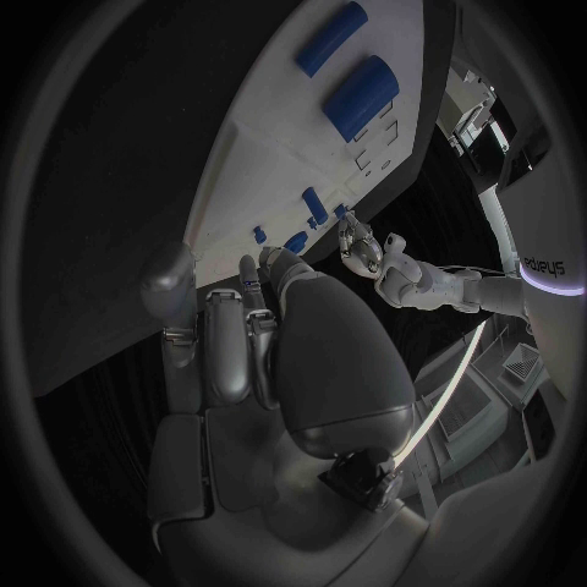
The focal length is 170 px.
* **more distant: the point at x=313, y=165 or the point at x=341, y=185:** The point at x=341, y=185.
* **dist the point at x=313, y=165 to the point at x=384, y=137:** 9.6 centimetres.
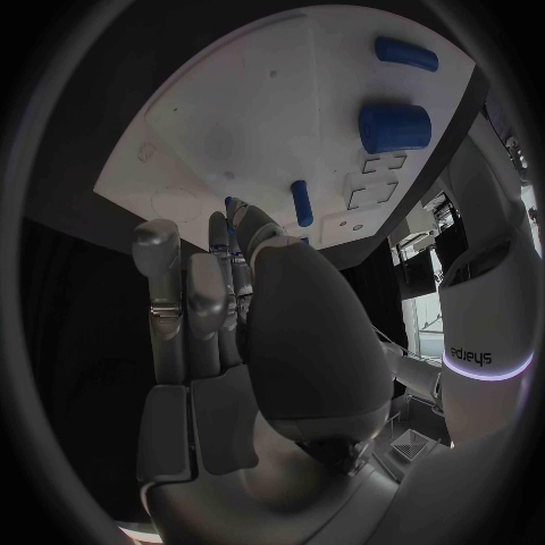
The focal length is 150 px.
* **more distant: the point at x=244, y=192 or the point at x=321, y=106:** The point at x=244, y=192.
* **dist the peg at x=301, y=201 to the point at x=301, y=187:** 1.2 centimetres.
